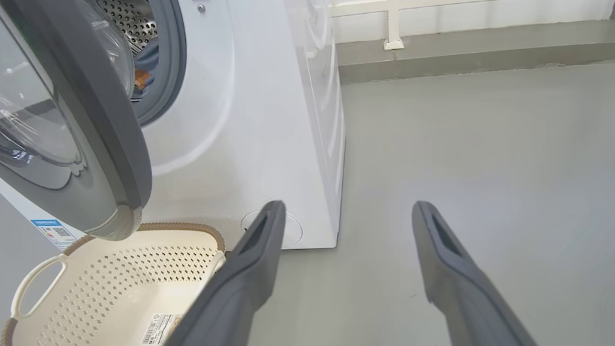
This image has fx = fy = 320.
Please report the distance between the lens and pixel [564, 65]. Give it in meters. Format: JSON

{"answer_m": 0.960}

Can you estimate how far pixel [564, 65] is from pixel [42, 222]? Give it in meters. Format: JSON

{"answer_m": 1.441}

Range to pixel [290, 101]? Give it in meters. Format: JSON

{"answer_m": 0.389}

